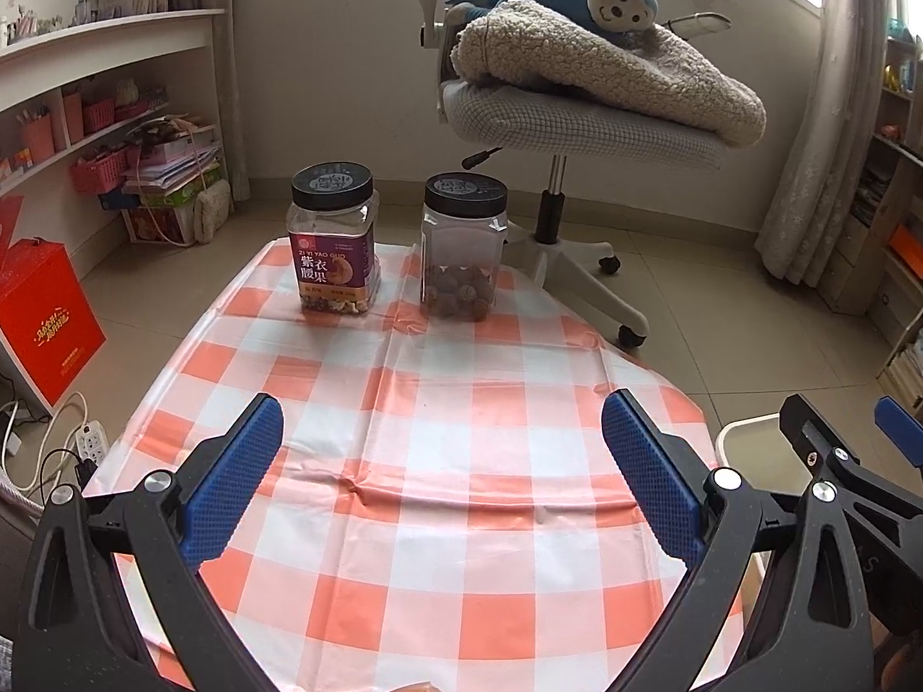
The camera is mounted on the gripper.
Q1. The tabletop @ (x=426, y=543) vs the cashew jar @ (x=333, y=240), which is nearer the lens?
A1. tabletop

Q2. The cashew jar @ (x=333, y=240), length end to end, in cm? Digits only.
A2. 18.3

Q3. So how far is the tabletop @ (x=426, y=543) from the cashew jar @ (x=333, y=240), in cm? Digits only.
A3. 31.6

